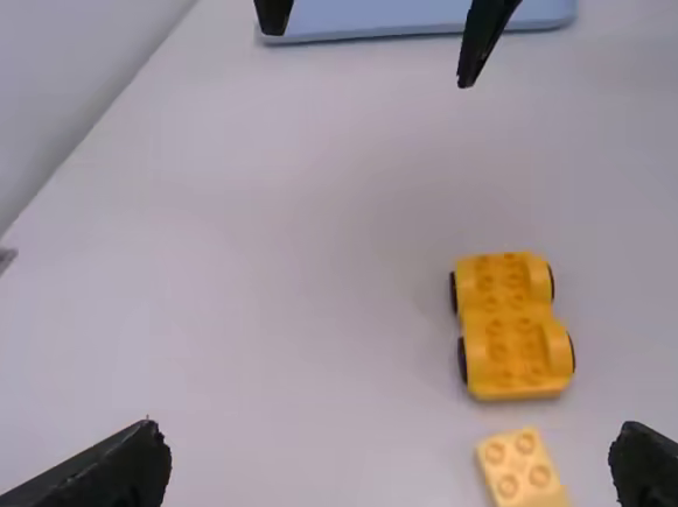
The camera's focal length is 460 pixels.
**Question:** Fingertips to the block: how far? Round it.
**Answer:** 15 cm.

